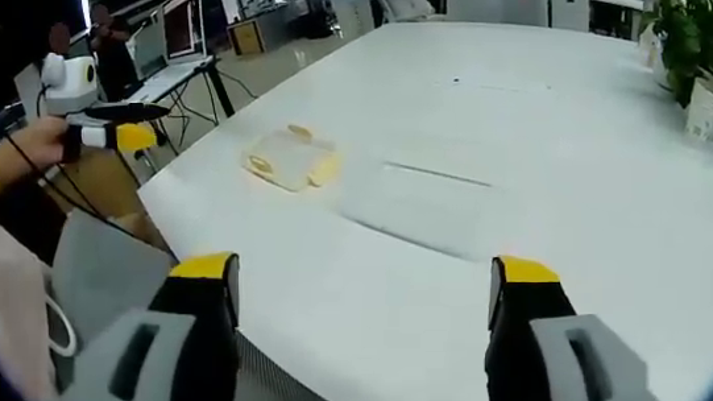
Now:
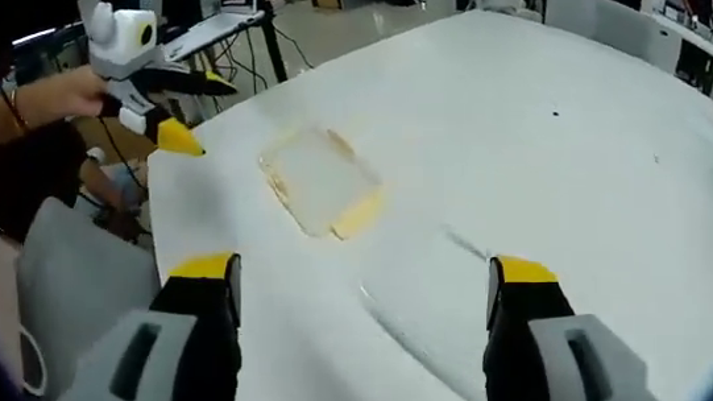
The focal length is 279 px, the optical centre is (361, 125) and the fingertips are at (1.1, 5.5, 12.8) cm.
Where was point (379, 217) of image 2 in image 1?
[341, 166]
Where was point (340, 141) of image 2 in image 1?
[300, 130]
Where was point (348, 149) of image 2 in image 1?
[307, 134]
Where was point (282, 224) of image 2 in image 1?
[270, 192]
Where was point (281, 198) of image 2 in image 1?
[265, 177]
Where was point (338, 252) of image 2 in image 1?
[317, 194]
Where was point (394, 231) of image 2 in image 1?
[354, 171]
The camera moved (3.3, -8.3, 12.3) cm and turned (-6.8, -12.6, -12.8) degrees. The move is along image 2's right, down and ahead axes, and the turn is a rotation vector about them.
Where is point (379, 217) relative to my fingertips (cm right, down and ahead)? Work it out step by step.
Match in image 1: (341, 166)
Lens distortion: small
Without the rotation = (341, 166) rotated by (6.8, 12.6, 12.8) degrees = (397, 134)
Shift in y = 134 - 217 = -83 px
Pixels from centre = 134 - 125 = 9 px
Depth = (focal length * move down - pixels from centre * move ahead) / shift = (279 * (-8.3) - 9 * 12.3) / (-83) = (-2315.7 - 110.7) / (-83) = -2426.4 / (-83) = 29.2 cm
Right of the camera: about 2.0 cm
Down from the camera: about 10.0 cm
From the fingertips = (right, down, depth) - fingertips = (2.0, 10.0, 29.2) - (1.1, 5.5, 12.8) = (0.9, 4.5, 16.4) cm
Is that point where the fingertips would close? no
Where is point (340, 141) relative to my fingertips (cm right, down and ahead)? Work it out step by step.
Match in image 1: (300, 130)
Lens distortion: small
Without the rotation = (300, 130) rotated by (6.8, 12.6, 12.8) degrees = (366, 91)
Shift in y = 91 - 141 = -50 px
Pixels from centre = 91 - 125 = -34 px
Depth = (focal length * move down - pixels from centre * move ahead) / shift = (279 * (-8.3) - (-34) * 12.3) / (-50) = (-2315.7 - (-418.2)) / (-50) = -1897.5 / (-50) = 38.0 cm
Right of the camera = (x - centre x) * depth / focal length = (340 - 361) * 38.0 / 279 = -2.9 cm
Down from the camera = (y - centre y) * depth / focal length = (141 - 125) * 38.0 / 279 = 2.2 cm
From the fingertips = (right, down, depth) - fingertips = (-2.9, 2.2, 38.0) - (1.1, 5.5, 12.8) = (-4.0, -3.3, 25.2) cm
Is that point where the fingertips would close? no
